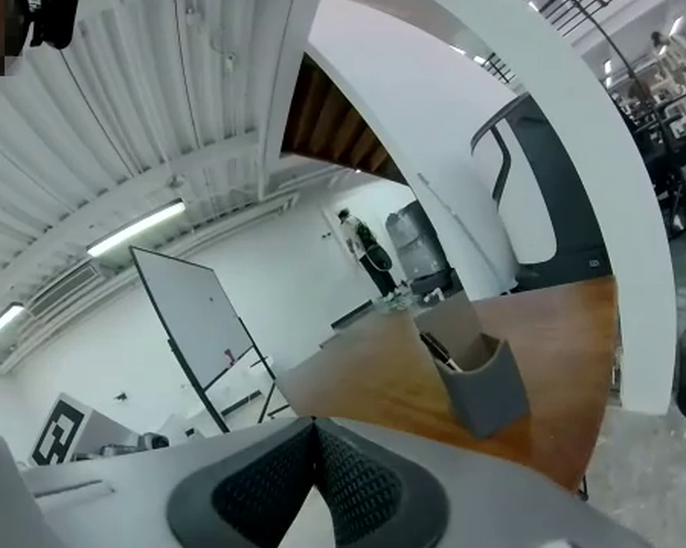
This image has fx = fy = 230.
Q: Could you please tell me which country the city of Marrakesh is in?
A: Marrakesh is in Morocco.
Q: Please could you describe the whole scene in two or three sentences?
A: The view is strongly curved and tilted, with dark, textured gripper fingers at the bottom edge and a brown wooden table beyond them that has a grey holder on it. Behind the table are a whiteboard on a stand, white walls and a person standing near some large grey objects. A white corrugated ceiling with bright strip lights is at the upper left, and a cluttered area can be seen at the far right.
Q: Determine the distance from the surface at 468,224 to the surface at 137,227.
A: 295 cm
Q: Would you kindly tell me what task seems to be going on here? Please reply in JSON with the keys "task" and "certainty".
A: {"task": "possibly using the gripper to put a pen-like object into the grey holder on the table or take it out", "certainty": "low"}
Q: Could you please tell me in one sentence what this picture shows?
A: A wide-angle view from a gripper shows a wooden table with a grey holder containing a dark pen-like object, in a white-walled workspace with a whiteboard and a person in the background.
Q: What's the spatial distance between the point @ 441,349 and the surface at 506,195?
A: 132 cm
